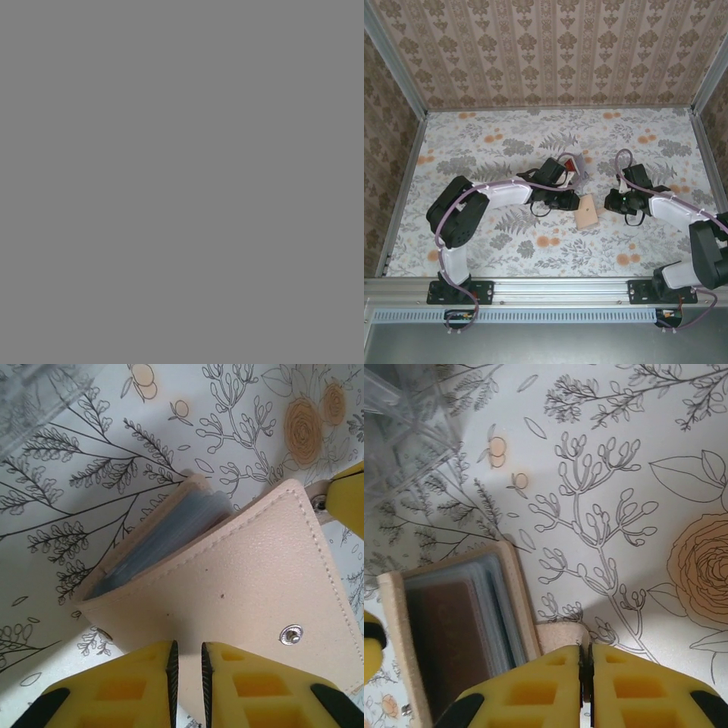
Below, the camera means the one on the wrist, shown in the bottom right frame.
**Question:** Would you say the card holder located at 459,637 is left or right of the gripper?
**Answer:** Left

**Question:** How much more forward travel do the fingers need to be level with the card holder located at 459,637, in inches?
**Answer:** About 1.1 in

